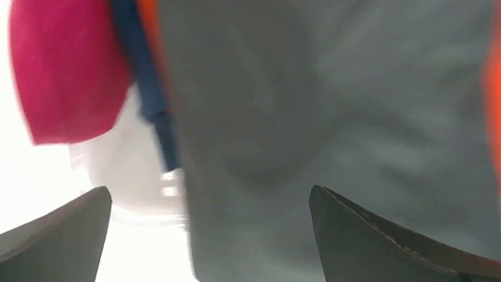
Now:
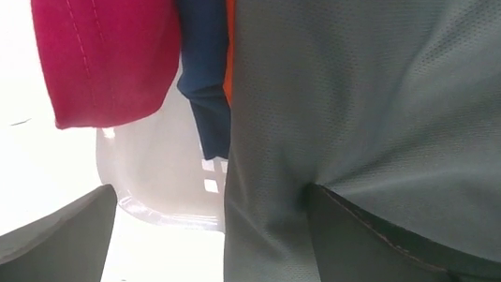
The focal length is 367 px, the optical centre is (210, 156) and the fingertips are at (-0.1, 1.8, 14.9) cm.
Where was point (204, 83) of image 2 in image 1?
[157, 109]
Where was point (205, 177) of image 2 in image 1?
[164, 186]
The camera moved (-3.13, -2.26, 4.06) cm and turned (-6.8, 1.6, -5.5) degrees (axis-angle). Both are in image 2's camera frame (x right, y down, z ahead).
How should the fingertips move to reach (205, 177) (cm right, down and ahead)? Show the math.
In image 1: (164, 186)
Lens distortion: small
With the camera's turn undone = (164, 186) rotated by (6.8, -1.6, 5.5) degrees = (153, 137)
Shift in x = 153 - 205 = -52 px
Pixels from centre = 153 - 210 = -57 px
Depth = (focal length * move right - pixels from centre * move ahead) / shift = (367 * (-3.13) - (-57) * 4.06) / (-52) = (-1148.71 - (-231.42)) / (-52) = -917.29 / (-52) = 17.6 cm
Right of the camera = (x - centre x) * depth / focal length = (205 - 210) * 17.6 / 367 = -0.2 cm
Down from the camera = (y - centre y) * depth / focal length = (177 - 156) * 17.6 / 367 = 1.0 cm
From the fingertips = (right, down, depth) - fingertips = (-0.2, 1.0, 17.6) - (-0.1, 1.8, 14.9) = (-0.1, -0.8, 2.7) cm
Would the fingertips close on that exact spot? no
